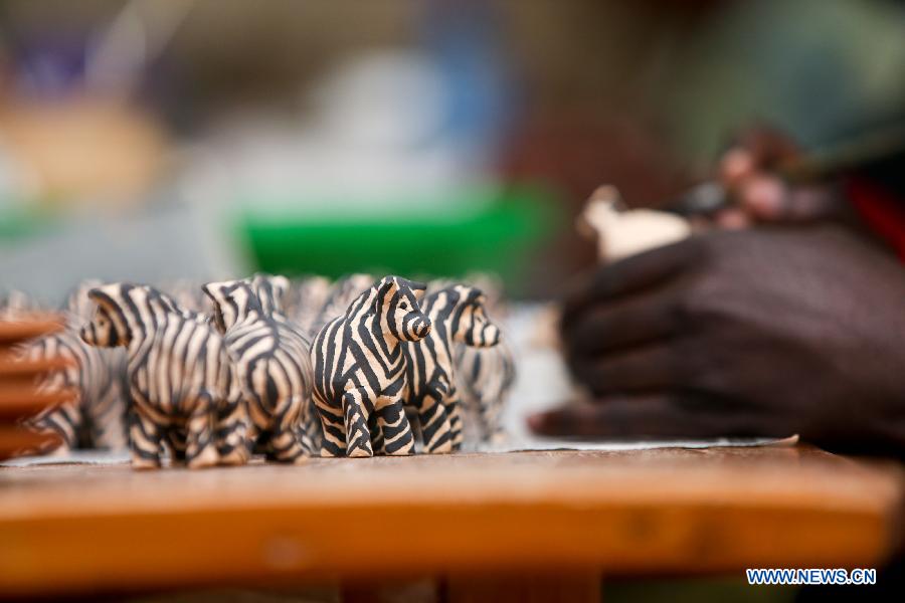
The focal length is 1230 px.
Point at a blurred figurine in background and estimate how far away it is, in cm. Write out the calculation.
Location: (86, 381)
Opposite edges: (70, 292), (91, 447)
Apparent size = sqrt((91 - 70)**2 + (447 - 292)**2) = 156 px
Actual size ~ 6.0 cm
Distance from the camera = focal length * actual size / apparent size = 1230 * 6.0 / 156 = 47.3 cm
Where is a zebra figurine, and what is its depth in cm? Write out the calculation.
Location: (266, 362)
Opposite edges: (242, 281), (297, 460)
Apparent size = sqrt((297 - 242)**2 + (460 - 281)**2) = 187 px
Actual size ~ 5.7 cm
Distance from the camera = focal length * actual size / apparent size = 1230 * 5.7 / 187 = 37.5 cm
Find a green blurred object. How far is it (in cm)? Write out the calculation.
Location: (412, 236)
Opposite edges: (249, 248), (560, 224)
Apparent size = sqrt((560 - 249)**2 + (248 - 224)**2) = 312 px
Actual size ~ 25.6 cm
Distance from the camera = focal length * actual size / apparent size = 1230 * 25.6 / 312 = 100.9 cm
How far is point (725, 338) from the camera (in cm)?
45.4
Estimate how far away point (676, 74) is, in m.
1.115
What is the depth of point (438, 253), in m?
1.002
